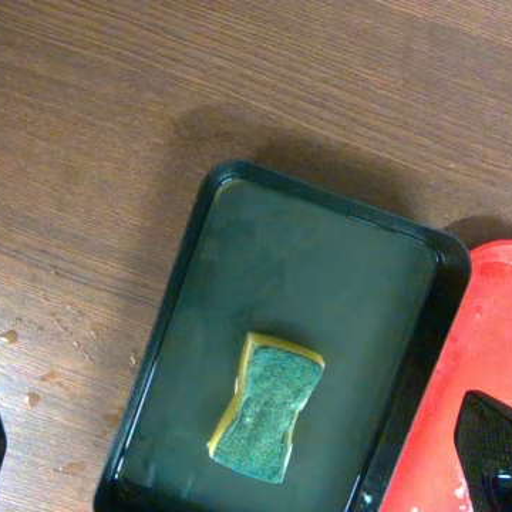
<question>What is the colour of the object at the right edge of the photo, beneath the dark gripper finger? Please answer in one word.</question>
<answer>Red</answer>
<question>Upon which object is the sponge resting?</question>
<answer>The sponge is resting on the black tray.</answer>
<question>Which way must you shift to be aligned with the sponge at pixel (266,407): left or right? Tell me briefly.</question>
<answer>Confirmed: right.</answer>
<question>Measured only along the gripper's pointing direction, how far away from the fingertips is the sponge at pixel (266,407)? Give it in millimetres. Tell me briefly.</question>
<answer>Close to 173 millimeters.</answer>
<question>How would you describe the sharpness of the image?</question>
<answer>Slightly soft and grainy</answer>
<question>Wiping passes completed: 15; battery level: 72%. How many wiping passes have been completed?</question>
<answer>A total of 15 wiping passes have been completed.</answer>
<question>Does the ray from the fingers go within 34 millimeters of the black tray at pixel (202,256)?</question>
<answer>Nope.</answer>
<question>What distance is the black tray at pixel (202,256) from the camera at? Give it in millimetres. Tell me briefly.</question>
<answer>Maybe 342 millimeters.</answer>
